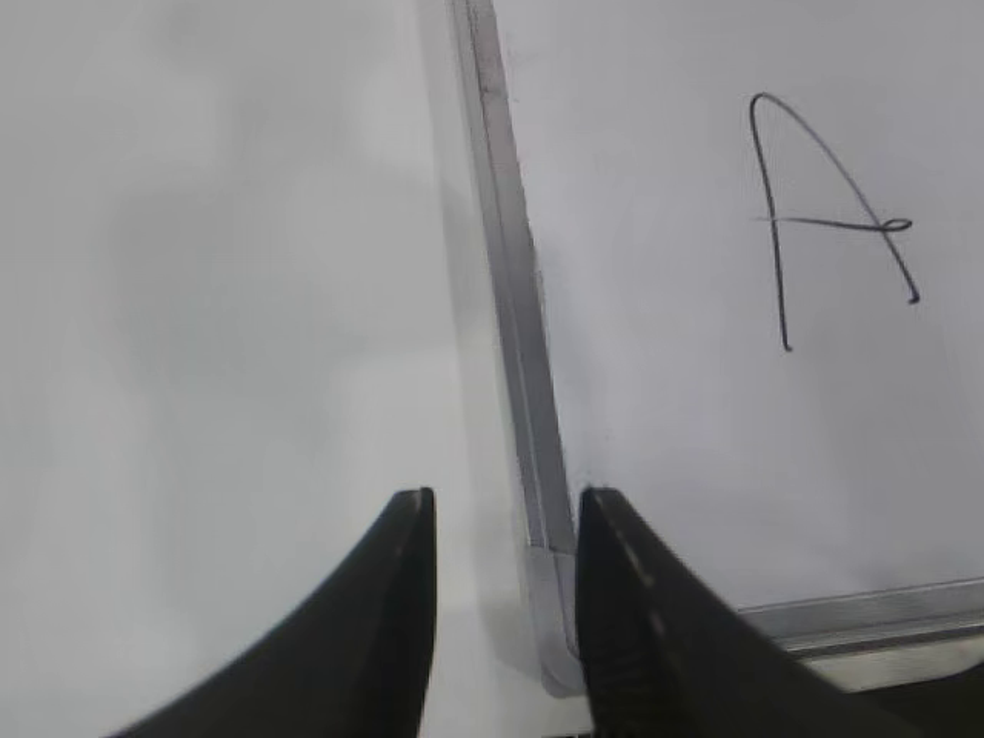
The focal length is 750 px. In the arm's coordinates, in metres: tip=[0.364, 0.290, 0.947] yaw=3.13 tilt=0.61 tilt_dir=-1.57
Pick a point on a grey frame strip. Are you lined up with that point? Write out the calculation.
Grey frame strip: pixel (889, 618)
Where the gripper would land if it went straight down: (503, 544)
Error right in the image ~ 0.139 m
Error up in the image ~ -0.023 m
Image right, in the arm's axes = (cos(yaw), sin(yaw)) = (cos(3.13), sin(3.13)) = (-1.000, 0.012)
Image up, in the arm's axes = (-sin(yaw), cos(yaw)) = (-0.012, -1.000)
Move = error right * image right + error up * image up = 0.139 * (-1.000, 0.012) + (-0.023) * (-0.012, -1.000) = (-0.139, 0.025) m
New position = tip + move = (0.364, 0.290) + (-0.139, 0.025) = (0.225, 0.315) m
Length of the move = sqrt((-0.139)**2 + 0.025**2) = 0.141 m
Lined up (within 0.02 m)? 0.141 >= 0.02, so no
